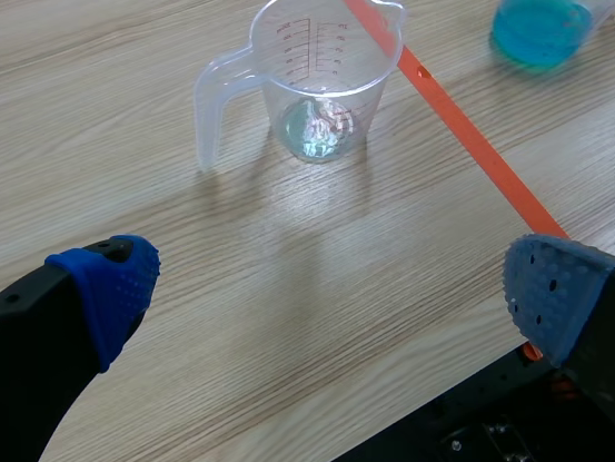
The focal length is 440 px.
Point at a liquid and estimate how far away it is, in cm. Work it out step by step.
Pixel: (542, 26)
Endpoints: (497, 11), (581, 43)
Apparent size = sqrt((581 - 497)**2 + (43 - 11)**2) = 90 px
Actual size ~ 7.1 cm
Distance from the camera = focal length * actual size / apparent size = 440 * 7.1 / 90 = 34.7 cm
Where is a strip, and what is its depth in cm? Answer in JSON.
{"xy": [469, 137], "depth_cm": 34.2}
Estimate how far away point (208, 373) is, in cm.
26.5
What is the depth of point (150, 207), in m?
0.31
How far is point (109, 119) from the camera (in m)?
0.34
